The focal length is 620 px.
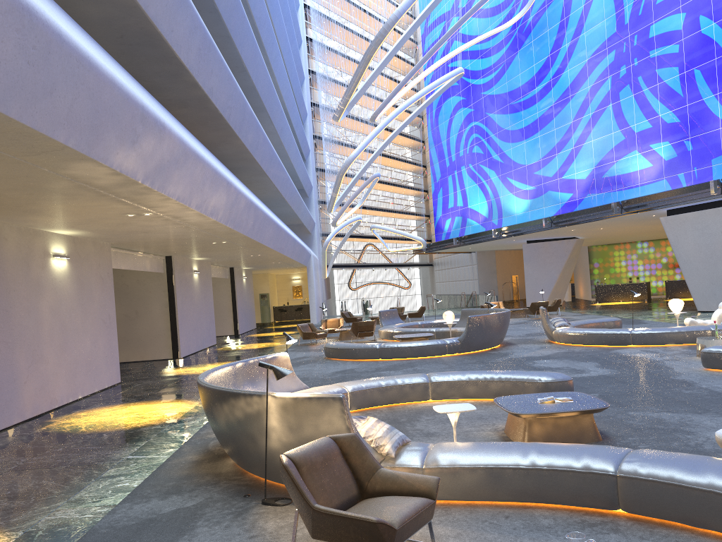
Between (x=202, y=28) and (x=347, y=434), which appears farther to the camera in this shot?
(x=202, y=28)

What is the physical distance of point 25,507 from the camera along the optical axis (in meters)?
6.08

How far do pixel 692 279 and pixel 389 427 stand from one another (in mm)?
23384

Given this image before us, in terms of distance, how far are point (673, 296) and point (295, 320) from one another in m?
24.0

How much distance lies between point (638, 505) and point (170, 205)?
320 inches

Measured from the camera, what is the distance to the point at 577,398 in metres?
7.48

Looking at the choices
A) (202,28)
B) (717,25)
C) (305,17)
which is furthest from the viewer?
(305,17)

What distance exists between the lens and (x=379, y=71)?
24935 millimetres

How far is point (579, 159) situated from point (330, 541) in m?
29.6

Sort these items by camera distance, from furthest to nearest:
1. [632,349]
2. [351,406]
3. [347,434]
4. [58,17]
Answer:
[632,349], [351,406], [58,17], [347,434]

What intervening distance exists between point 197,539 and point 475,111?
38313 millimetres

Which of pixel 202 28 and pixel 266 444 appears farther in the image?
pixel 202 28

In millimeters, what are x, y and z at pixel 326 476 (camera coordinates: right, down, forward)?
(-252, 1326, 4518)

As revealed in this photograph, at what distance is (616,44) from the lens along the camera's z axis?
1085 inches

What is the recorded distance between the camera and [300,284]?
48.5 metres

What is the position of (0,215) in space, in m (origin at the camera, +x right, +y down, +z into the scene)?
(-5.72, -1.22, 9.90)

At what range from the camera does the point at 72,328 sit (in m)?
13.0

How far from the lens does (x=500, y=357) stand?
15.0 meters

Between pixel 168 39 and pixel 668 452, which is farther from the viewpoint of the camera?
pixel 168 39

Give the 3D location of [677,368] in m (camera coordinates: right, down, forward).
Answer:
(5.86, 1.40, 11.58)

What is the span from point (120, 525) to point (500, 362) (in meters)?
10.2

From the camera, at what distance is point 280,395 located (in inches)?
222

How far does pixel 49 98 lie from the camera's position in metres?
5.43
